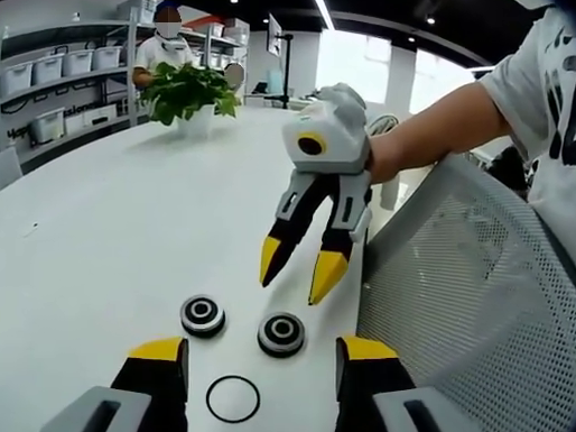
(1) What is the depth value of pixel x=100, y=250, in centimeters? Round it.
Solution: approx. 26 cm
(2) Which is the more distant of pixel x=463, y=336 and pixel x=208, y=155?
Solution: pixel x=208, y=155
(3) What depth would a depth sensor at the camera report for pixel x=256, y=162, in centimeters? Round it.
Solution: approx. 61 cm
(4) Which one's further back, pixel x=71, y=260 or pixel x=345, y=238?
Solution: pixel x=71, y=260
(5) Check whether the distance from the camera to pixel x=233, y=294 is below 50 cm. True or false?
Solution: true
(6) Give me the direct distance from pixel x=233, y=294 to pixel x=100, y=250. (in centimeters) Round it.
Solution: approx. 21 cm
